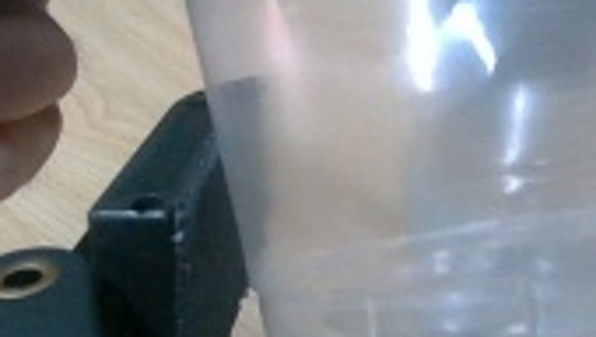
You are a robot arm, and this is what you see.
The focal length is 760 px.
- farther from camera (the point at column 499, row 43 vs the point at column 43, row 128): the point at column 43, row 128
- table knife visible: false
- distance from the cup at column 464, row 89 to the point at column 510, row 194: 1.0 cm
